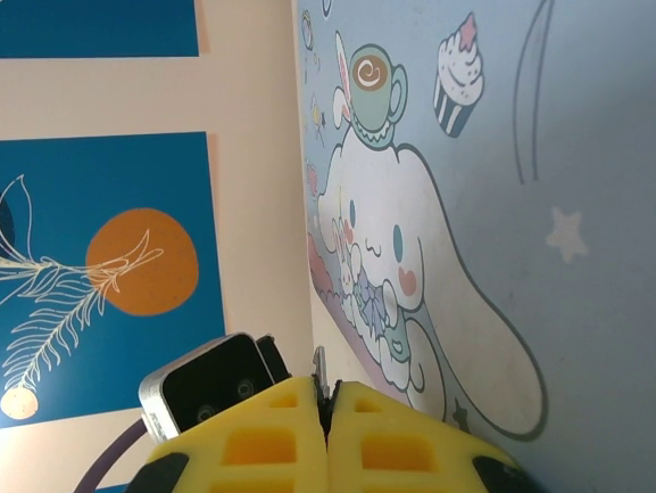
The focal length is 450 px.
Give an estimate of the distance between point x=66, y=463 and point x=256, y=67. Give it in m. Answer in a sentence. The straight-line distance between point x=66, y=463 and point x=256, y=67 is 0.667 meters.
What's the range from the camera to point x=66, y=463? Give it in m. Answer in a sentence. In this image, the depth of point x=66, y=463 is roughly 0.677 meters.
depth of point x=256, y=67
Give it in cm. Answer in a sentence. From the viewpoint of this photo, point x=256, y=67 is 66.0 centimeters away.
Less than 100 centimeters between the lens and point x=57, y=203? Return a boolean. True
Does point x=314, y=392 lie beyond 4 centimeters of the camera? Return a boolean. True
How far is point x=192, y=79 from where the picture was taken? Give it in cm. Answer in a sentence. Along the camera's viewing axis, point x=192, y=79 is 64.3 centimeters out.
